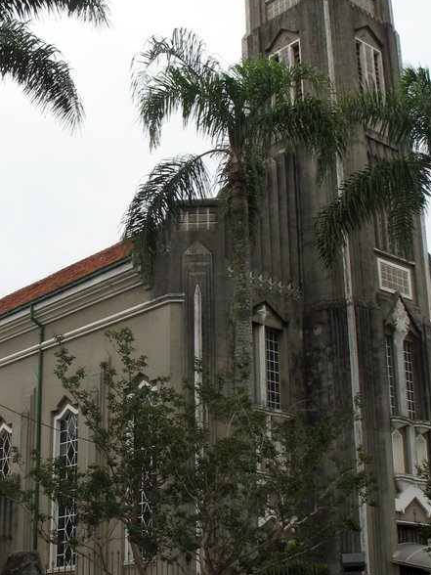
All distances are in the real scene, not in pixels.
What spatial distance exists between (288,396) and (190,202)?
17.7ft

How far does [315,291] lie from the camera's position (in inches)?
993

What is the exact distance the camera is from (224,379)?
15654mm

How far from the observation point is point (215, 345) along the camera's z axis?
22.2m

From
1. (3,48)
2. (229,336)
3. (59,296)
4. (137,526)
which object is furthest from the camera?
(59,296)

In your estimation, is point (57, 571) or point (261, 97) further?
point (57, 571)

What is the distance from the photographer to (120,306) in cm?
2465

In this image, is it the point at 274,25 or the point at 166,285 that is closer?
the point at 166,285

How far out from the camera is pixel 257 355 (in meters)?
23.6

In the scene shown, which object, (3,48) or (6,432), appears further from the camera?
(6,432)

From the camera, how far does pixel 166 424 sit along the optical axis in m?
13.9

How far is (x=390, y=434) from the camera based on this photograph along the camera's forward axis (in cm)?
2437

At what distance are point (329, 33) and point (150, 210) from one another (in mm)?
10142

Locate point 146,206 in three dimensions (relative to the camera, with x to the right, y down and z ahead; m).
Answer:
(-1.42, -1.65, 21.04)

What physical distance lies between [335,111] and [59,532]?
11621mm

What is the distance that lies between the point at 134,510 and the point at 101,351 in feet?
38.2

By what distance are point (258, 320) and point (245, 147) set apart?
17.4 ft

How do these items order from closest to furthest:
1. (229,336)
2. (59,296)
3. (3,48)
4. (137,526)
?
1. (137,526)
2. (3,48)
3. (229,336)
4. (59,296)

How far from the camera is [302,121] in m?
19.8

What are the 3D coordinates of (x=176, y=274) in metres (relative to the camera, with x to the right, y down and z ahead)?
(-0.88, -0.30, 23.12)

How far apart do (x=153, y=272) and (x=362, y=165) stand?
7238mm

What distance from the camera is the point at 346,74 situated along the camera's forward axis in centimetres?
2796

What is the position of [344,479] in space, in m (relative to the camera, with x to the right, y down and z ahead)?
(1.79, 2.67, 14.52)
